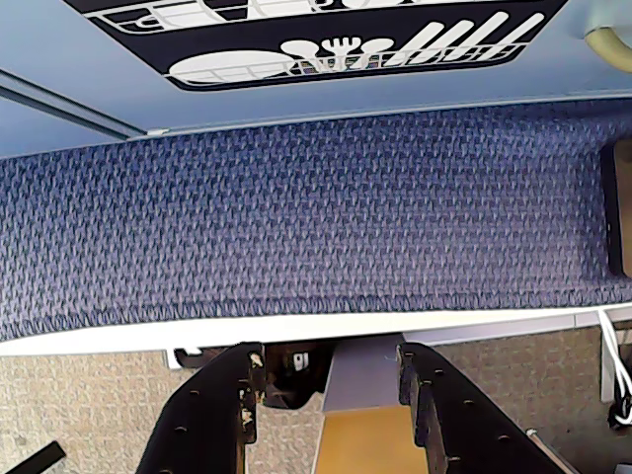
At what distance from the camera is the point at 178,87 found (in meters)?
0.214

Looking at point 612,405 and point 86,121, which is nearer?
point 86,121

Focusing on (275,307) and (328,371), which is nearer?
(275,307)

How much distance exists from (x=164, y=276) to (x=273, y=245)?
49mm

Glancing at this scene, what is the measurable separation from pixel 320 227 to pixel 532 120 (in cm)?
10.0

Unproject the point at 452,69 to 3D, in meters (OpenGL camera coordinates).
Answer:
(0.039, 0.056, -0.219)

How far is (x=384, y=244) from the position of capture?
10.75 inches

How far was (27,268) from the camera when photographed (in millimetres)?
277

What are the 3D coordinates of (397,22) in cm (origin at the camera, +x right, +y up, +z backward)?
(1.6, 5.8, -17.5)

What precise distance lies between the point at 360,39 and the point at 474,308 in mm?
134

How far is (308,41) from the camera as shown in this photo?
0.184 m

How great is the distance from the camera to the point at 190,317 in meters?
0.275

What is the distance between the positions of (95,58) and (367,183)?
0.125 metres

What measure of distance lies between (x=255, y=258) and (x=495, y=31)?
138 millimetres

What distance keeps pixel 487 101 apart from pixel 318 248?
0.092 metres

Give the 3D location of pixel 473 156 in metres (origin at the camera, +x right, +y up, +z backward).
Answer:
(0.056, 0.032, -0.270)

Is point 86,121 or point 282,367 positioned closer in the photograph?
point 86,121

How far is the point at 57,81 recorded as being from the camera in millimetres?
198

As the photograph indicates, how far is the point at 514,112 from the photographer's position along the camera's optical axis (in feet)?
0.877

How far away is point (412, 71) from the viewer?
0.218 metres

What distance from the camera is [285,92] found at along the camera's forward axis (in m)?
0.229
